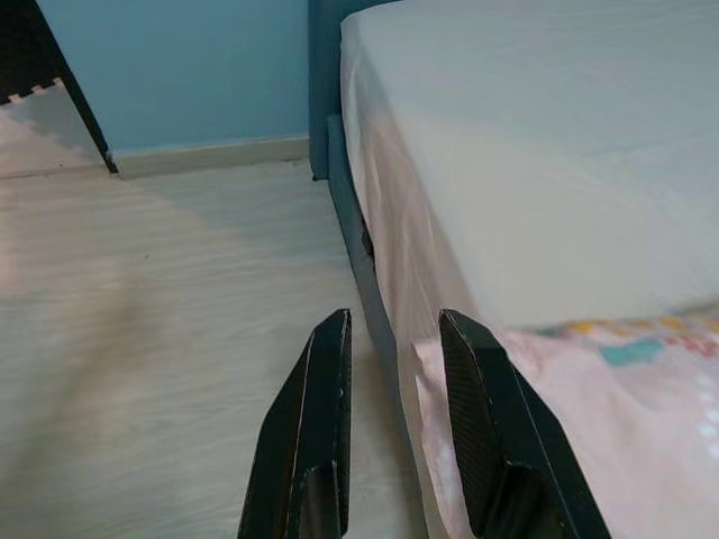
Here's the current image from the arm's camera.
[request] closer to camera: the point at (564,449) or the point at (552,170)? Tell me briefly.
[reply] The point at (564,449) is the nearer one.
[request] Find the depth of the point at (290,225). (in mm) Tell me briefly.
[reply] Depth: 986 mm.
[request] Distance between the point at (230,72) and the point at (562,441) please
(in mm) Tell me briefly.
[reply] Roughly 924 mm in a straight line.
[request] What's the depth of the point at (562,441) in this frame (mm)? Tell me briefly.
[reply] Looks like 72 mm.
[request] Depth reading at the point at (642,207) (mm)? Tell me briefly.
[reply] About 482 mm from the camera.
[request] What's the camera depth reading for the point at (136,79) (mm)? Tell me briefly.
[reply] That's 832 mm.
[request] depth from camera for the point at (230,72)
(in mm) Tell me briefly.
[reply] Approximately 865 mm.
